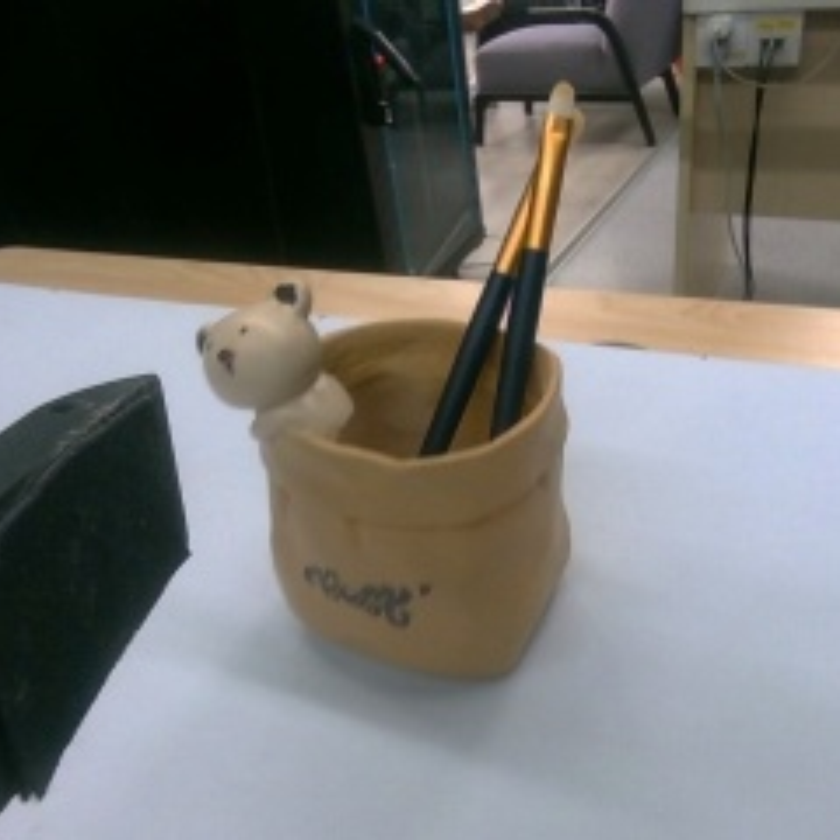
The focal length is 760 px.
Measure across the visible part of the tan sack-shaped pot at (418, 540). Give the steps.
Actual size ≈ 9.5 cm
Opposite edges: (416, 323), (416, 666)
Size in the image = 666 - 323 = 343 px
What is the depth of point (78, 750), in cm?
20.2
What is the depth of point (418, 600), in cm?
18.9
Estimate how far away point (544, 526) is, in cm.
20.0
